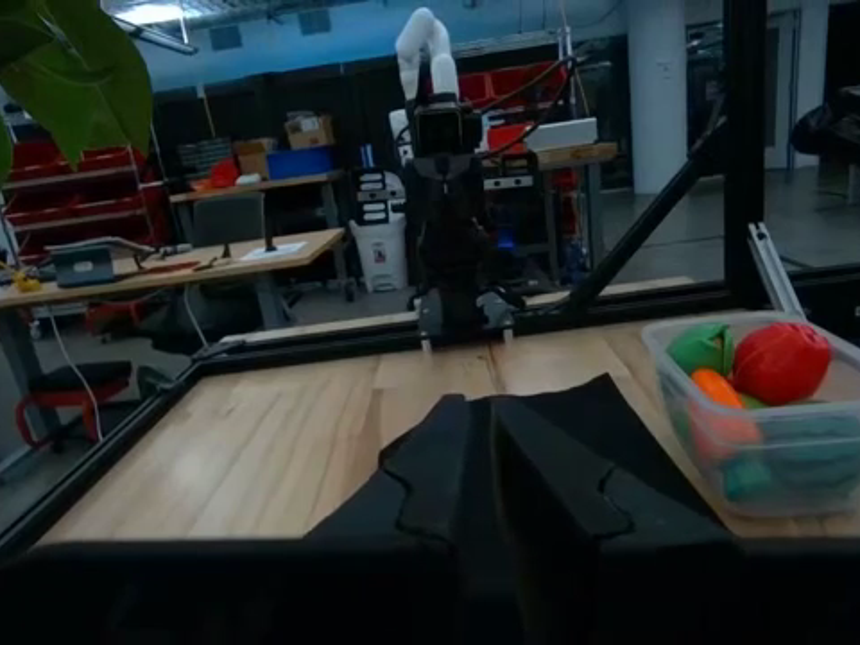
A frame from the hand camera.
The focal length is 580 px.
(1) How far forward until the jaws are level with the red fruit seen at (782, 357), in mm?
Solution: Something like 277 mm.
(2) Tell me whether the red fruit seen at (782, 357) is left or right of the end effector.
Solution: Looks like right.
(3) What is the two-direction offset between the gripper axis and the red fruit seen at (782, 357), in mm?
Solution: You'd move 236 mm right and 102 mm down.
